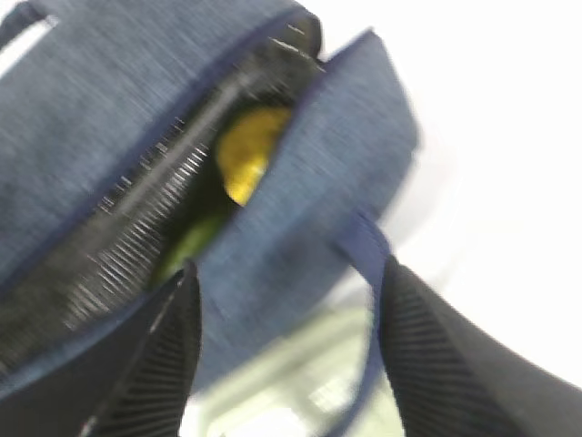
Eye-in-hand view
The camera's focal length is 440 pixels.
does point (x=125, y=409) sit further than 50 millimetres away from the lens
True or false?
true
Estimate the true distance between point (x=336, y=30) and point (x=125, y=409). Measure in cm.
34.4 centimetres
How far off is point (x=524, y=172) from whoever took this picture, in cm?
30.0 centimetres
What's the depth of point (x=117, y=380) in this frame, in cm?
7.1 centimetres
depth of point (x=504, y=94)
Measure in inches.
12.4 inches
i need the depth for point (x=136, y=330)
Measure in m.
0.087 metres
